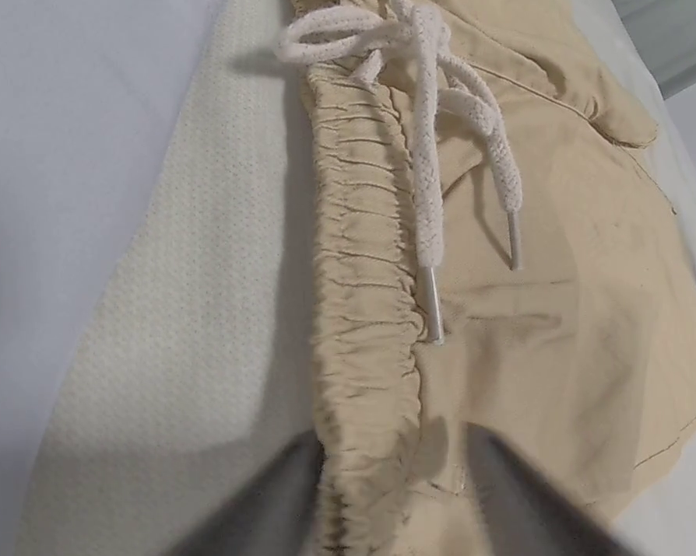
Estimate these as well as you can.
**Question:** Which is more close to camera, the spot at x=420, y=143 or the spot at x=299, y=465?
**Answer:** It looks like the spot at x=299, y=465 is nearer.

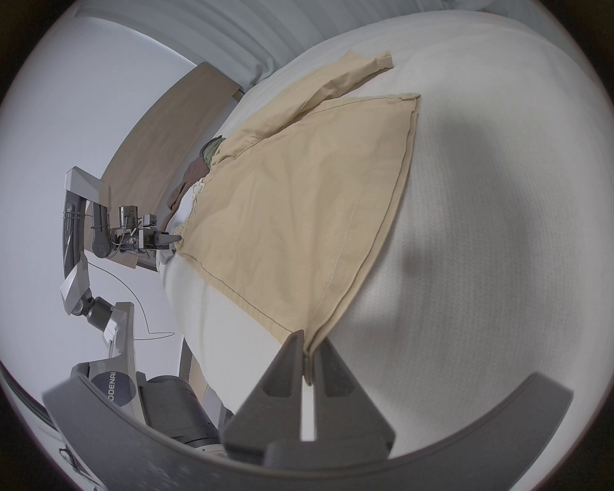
**Question:** Which is more close to camera, the spot at x=306, y=191 or the spot at x=259, y=195?
**Answer:** It looks like the spot at x=306, y=191 is nearer.

